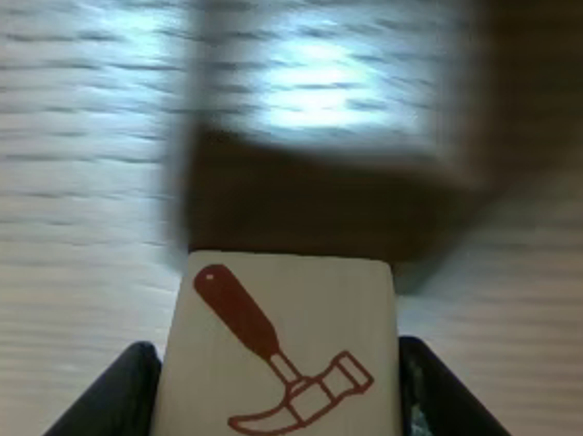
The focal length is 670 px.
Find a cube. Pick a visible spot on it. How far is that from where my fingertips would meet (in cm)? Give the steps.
Where the fingertips would meet: pixel (263, 396), depth ≈ 9.5 cm
Cube: pixel (278, 434), depth ≈ 7.8 cm
Forward = object depth - fingertip depth = 7.8 - 9.5 = -1.7 cm
Right of the fingertips ≈ 0.2 cm
Down from the fingertips ≈ -0.2 cm
Total distance = sqrt(forward^2 + right^2 + down^2) = sqrt((-1.7)^2 + 0.2^2 + (-0.2)^2) = 1.7 cm
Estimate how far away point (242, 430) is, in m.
0.078
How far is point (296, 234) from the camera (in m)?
0.095
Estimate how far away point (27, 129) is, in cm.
8.7
